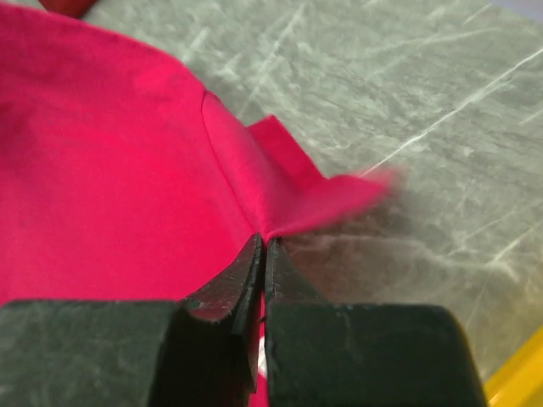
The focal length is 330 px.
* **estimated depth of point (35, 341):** 32 millimeters
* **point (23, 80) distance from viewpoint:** 370 millimeters
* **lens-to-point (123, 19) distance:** 442 millimeters
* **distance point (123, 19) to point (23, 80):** 152 millimeters
